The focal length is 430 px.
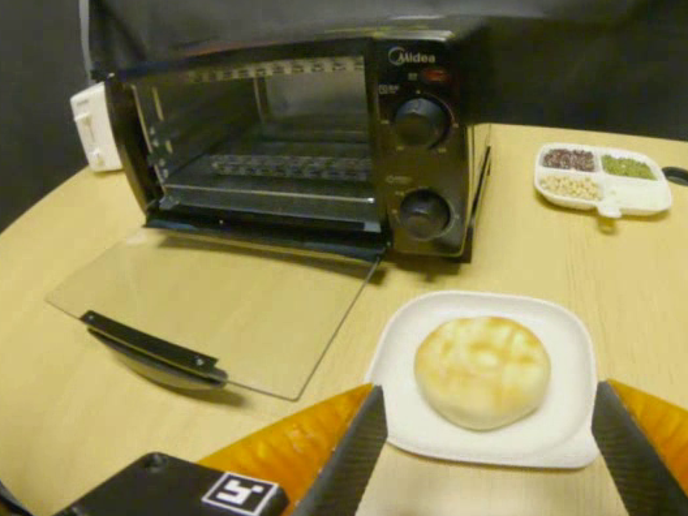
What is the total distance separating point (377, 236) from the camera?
348mm

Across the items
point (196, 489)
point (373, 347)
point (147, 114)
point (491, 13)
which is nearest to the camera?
point (196, 489)

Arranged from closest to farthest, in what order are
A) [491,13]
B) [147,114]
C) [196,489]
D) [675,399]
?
[196,489] → [675,399] → [147,114] → [491,13]

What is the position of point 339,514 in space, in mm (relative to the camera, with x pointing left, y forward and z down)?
(9, 97, 81)

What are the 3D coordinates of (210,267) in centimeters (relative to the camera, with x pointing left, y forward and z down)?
(13.6, 40.3, 1.3)

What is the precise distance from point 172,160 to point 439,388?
365 mm

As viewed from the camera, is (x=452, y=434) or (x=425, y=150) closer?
(x=452, y=434)

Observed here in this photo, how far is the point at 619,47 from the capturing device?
48.6cm

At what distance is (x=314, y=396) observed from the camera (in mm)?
271

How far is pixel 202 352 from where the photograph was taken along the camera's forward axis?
317mm

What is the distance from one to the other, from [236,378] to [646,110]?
2.449 ft

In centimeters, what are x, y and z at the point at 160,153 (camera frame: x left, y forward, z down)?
(20.1, 39.4, -11.3)

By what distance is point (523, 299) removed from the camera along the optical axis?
28.5 cm

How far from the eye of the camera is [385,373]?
27.2cm

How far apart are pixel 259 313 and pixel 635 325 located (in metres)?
0.299

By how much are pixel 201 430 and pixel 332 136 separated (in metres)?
0.384

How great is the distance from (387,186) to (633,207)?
263mm

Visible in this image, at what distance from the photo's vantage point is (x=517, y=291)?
31.3 centimetres

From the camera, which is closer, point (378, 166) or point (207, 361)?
point (207, 361)

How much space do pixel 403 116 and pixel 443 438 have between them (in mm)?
228

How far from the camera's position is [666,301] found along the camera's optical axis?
0.259 metres

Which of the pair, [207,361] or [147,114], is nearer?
[207,361]

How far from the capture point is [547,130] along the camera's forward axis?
0.545 m
